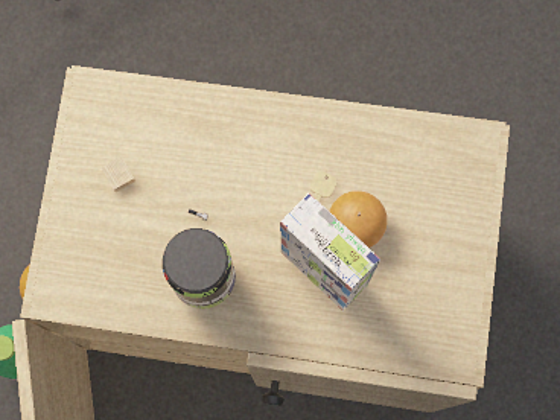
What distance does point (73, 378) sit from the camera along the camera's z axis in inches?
62.51

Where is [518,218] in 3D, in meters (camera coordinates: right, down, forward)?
(0.336, 0.011, 1.769)

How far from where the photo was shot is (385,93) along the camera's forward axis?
1.805m

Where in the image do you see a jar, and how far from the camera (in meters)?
(198, 268), 1.203 meters

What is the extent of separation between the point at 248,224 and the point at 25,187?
0.561 metres

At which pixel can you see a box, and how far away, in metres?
(326, 251), 1.144 metres

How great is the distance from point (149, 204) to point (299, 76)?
1.755ft

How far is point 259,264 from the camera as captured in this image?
1.327 m

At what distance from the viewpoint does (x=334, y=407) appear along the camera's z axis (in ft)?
5.645

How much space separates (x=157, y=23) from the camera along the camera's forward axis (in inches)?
71.95

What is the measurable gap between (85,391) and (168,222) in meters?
0.433

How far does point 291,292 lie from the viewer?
132.1 centimetres

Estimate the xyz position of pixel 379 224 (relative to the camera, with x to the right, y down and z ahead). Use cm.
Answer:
(10.3, 1.5, 128.5)

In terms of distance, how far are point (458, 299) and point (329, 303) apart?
13.6 centimetres

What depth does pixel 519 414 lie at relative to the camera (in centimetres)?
171.8

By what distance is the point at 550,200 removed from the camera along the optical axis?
1774 millimetres
